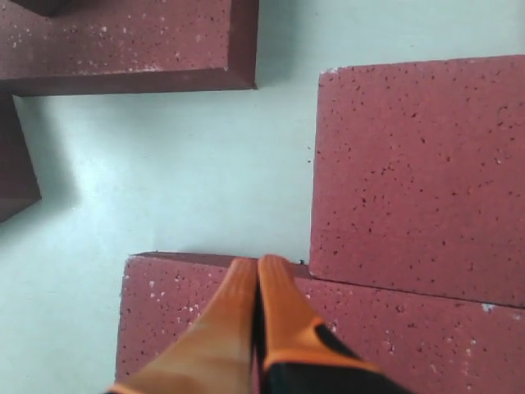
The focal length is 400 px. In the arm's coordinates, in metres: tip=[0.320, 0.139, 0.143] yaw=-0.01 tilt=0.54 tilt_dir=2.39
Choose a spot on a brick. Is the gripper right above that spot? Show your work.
Brick: pixel (418, 209)
Spot straight below the gripper: (337, 240)
Gap right in the image: about 0.040 m
Gap up in the image: about 0.019 m
Image right, in the arm's axes = (cos(yaw), sin(yaw)) = (cos(-0.01), sin(-0.01)) = (1.000, -0.010)
Image up, in the arm's axes = (-sin(yaw), cos(yaw)) = (0.010, 1.000)
Move = gap right * image right + gap up * image up = 0.040 * (1.000, -0.010) + 0.019 * (0.010, 1.000) = (0.040, 0.019) m
Goal = tip + move = (0.320, 0.139) + (0.040, 0.019) = (0.360, 0.158) m
Length of the move = sqrt(0.040^2 + 0.019^2) = 0.044 m
Lined up (within 0.02 m)? 0.044 >= 0.02, so no
